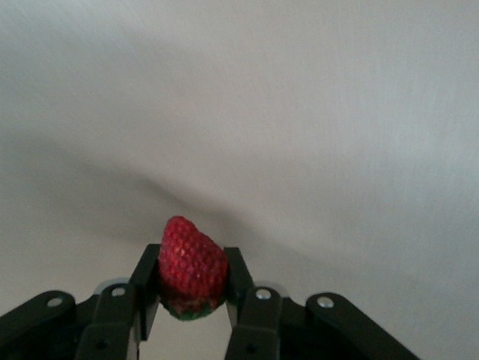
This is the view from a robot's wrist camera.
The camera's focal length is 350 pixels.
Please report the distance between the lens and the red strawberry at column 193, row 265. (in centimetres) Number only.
13.1
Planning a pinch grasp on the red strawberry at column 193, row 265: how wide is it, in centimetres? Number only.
2.7
